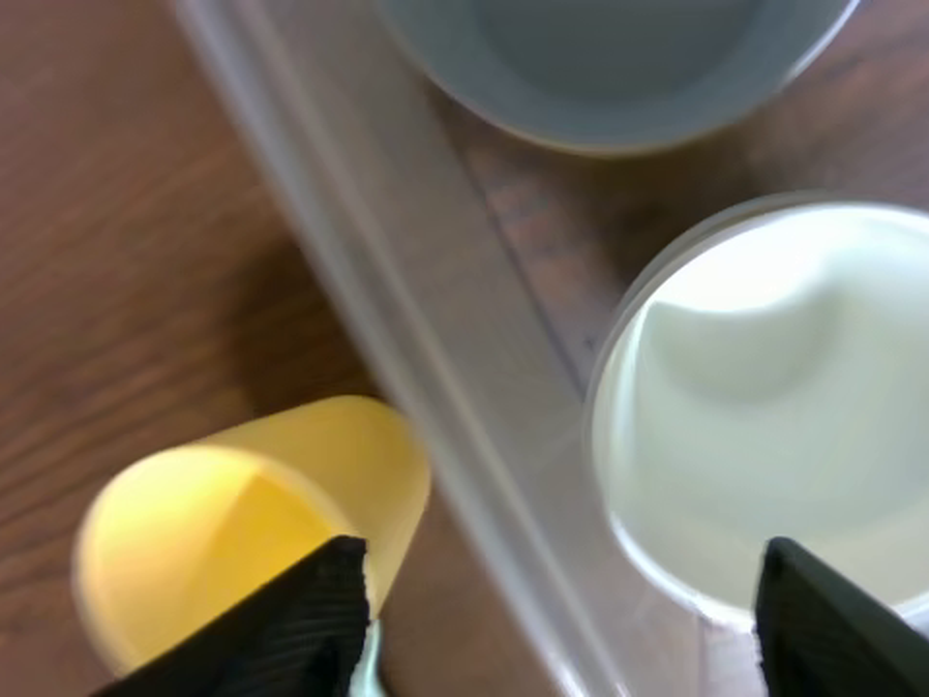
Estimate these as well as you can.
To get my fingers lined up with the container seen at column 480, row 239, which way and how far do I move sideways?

left by 2.4 centimetres

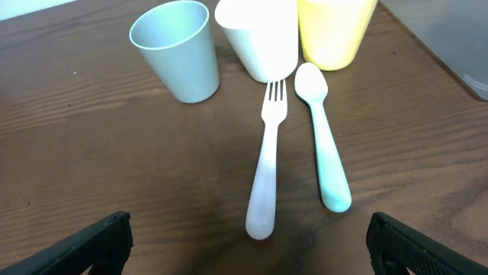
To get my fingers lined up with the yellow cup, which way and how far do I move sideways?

right by 7.7 centimetres

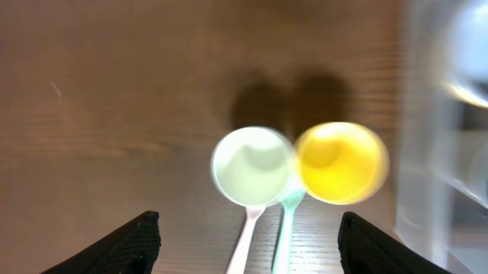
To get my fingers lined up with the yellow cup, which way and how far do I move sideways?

right by 11.5 centimetres

